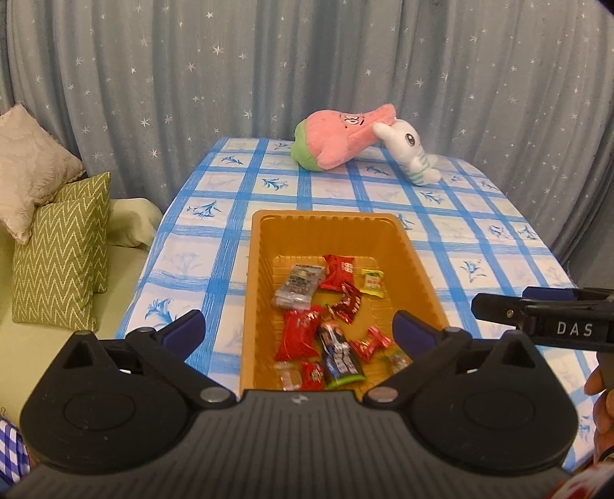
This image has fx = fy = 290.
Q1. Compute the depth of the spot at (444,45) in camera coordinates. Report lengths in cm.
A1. 58.2 cm

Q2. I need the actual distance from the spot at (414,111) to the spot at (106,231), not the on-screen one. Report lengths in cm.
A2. 105.0 cm

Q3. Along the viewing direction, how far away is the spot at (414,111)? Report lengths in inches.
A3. 30.0 in

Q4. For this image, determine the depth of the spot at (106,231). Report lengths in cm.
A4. 78.5 cm

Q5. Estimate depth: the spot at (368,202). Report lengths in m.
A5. 0.561 m

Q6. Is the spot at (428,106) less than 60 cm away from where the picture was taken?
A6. no

